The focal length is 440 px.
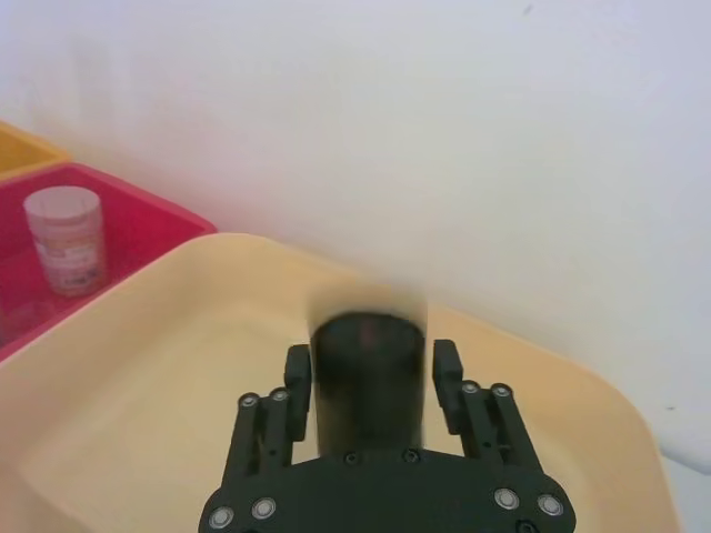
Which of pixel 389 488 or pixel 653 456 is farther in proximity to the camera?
pixel 653 456

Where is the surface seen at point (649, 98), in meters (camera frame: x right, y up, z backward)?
(0.168, 0.097, -0.249)

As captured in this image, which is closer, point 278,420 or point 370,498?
point 370,498

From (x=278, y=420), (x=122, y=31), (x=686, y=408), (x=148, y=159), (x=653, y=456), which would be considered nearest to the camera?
(x=278, y=420)

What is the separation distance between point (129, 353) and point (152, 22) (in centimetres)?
28.4

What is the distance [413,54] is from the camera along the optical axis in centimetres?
28.9

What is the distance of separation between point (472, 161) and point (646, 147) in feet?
0.34

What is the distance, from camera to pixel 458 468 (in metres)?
0.11

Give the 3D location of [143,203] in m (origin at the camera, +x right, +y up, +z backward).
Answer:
(-0.186, 0.055, -0.379)

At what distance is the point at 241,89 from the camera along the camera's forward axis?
370 millimetres

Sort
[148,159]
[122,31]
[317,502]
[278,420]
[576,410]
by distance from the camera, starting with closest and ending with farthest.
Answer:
[317,502] < [278,420] < [576,410] < [122,31] < [148,159]

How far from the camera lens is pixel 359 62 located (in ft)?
1.01

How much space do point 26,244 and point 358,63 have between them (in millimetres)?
331

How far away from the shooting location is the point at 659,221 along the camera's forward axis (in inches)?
10.74

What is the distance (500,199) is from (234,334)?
0.775 ft

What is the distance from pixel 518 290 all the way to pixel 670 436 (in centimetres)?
17.4

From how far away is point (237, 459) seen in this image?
0.410 feet

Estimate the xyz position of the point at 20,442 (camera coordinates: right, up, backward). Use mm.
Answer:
(-189, -99, -243)

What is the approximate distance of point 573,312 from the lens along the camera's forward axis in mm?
336

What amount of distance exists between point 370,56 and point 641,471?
31.7cm

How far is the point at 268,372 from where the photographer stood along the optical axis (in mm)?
340

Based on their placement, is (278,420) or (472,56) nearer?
(278,420)

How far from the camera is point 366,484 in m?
0.10
